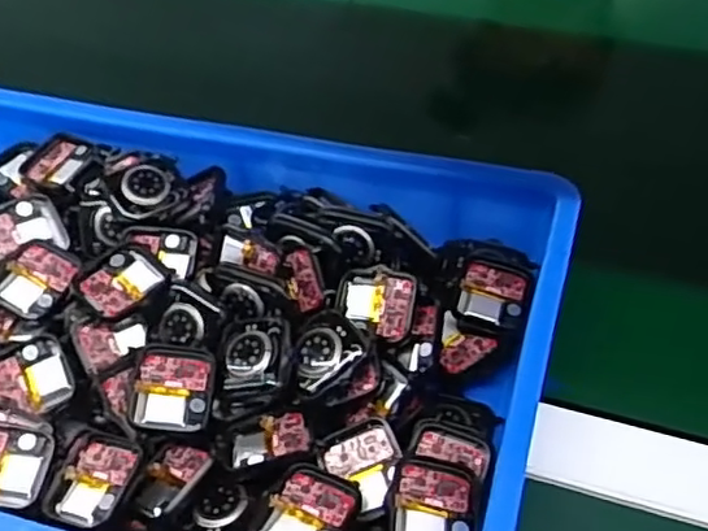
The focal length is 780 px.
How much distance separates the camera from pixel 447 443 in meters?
0.338

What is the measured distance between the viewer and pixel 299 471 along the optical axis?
33.3cm

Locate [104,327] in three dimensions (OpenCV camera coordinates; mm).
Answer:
(-126, 32, 394)

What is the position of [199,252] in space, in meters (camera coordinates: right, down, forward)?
(-0.081, -0.007, 0.413)

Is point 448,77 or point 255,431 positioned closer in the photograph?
point 255,431

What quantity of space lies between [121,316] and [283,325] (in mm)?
82

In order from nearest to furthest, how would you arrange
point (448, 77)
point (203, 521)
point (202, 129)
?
point (203, 521), point (202, 129), point (448, 77)

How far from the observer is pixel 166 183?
43.2 centimetres

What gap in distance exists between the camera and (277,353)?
14.22 inches

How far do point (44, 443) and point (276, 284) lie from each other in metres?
0.129

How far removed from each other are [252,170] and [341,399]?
0.159 meters

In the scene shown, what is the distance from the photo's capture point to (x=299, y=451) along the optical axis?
1.104 feet

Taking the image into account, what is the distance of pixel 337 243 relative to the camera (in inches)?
15.50

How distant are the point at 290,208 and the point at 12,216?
5.92 inches

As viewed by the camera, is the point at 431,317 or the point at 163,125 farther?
the point at 163,125

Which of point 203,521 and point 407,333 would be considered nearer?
point 203,521

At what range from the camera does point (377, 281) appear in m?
0.393

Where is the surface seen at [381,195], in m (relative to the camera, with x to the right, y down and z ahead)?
(0.015, -0.039, 0.439)

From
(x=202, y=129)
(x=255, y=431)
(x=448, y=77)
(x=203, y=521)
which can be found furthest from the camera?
(x=448, y=77)

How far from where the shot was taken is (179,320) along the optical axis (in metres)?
0.386

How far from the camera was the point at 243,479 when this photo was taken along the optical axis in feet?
1.098

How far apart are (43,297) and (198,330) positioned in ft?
0.293

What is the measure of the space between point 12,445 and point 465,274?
0.231 m
